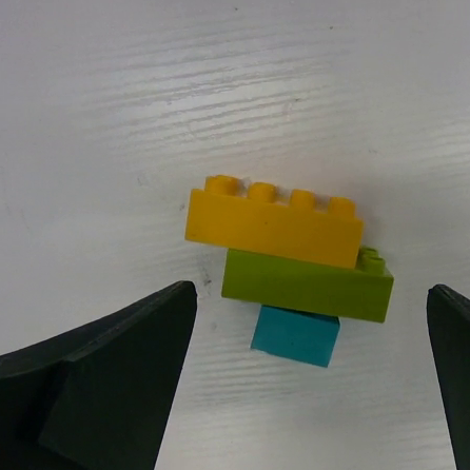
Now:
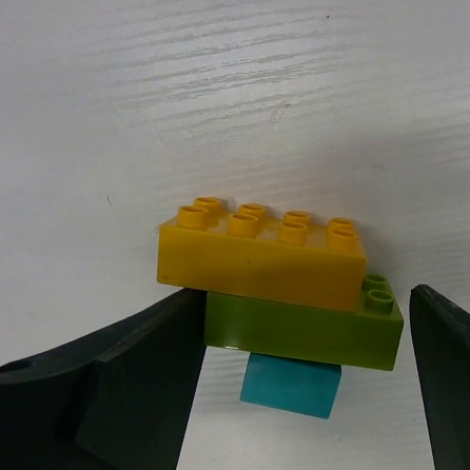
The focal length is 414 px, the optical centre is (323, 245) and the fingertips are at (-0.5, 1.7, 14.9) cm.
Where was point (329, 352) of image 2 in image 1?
[329, 305]
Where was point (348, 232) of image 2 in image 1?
[349, 203]
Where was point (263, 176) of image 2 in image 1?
[276, 159]
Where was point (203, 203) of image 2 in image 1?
[225, 177]
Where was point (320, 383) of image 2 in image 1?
[321, 333]
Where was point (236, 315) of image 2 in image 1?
[251, 270]
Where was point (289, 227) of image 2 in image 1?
[299, 195]
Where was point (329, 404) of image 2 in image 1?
[328, 352]
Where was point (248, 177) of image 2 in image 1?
[262, 160]
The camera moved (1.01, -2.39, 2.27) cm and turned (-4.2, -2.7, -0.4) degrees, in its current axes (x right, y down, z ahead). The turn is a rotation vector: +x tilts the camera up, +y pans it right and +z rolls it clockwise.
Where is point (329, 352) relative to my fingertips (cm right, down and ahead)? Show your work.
In image 1: (329, 305)
Lens distortion: small
Without the rotation = (329, 305) rotated by (4.2, 2.7, 0.4) degrees = (348, 274)
Disparity in y = 274 − 352 = -78 px
Pixels from centre = 274 − 245 = 29 px
Depth = (focal length × move down − pixels from centre × move ahead) ÷ disparity = (414 × (-2.39) − 29 × 2.27) ÷ (-78) = (-989.46 − 65.83) ÷ (-78) = -1055.29 ÷ (-78) = 13.5 cm
Right of the camera = (x − centre x) × depth ÷ focal length = (329 − 323) × 13.5 ÷ 414 = 0.2 cm
Down from the camera = (y − centre y) × depth ÷ focal length = (352 − 245) × 13.5 ÷ 414 = 3.5 cm
Offset = (right, down, depth) − fingertips = (0.2, 3.5, 13.5) − (-0.5, 1.7, 14.9) = (0.7, 1.8, -1.4) cm
Between the fingers? yes
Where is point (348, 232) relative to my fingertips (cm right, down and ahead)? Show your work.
In image 1: (349, 203)
Lens distortion: small
Without the rotation = (349, 203) rotated by (4.2, 2.7, 0.4) degrees = (369, 172)
Disparity in y = 172 − 232 = -60 px
Pixels from centre = 172 − 245 = -73 px
Depth = (focal length × move down − pixels from centre × move ahead) ÷ disparity = (414 × (-2.39) − (-73) × 2.27) ÷ (-60) = (-989.46 − (-165.71)) ÷ (-60) = -823.75 ÷ (-60) = 13.7 cm
Right of the camera = (x − centre x) × depth ÷ focal length = (348 − 323) × 13.7 ÷ 414 = 0.8 cm
Down from the camera = (y − centre y) × depth ÷ focal length = (232 − 245) × 13.7 ÷ 414 = -0.4 cm
Offset = (right, down, depth) − fingertips = (0.8, -0.4, 13.7) − (-0.5, 1.7, 14.9) = (1.3, -2.1, -1.2) cm
Between the fingers? no
